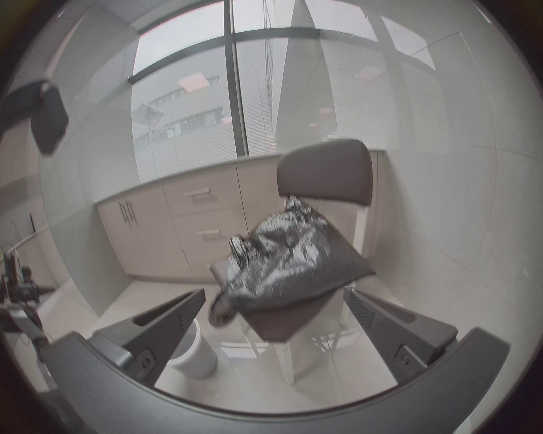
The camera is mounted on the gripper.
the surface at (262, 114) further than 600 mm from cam yep
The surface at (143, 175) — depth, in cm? around 116.9 cm
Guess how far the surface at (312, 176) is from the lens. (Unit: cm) around 48.7 cm
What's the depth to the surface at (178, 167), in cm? around 116.0 cm
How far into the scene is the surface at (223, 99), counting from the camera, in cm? around 96.4 cm
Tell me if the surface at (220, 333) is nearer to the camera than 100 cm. yep
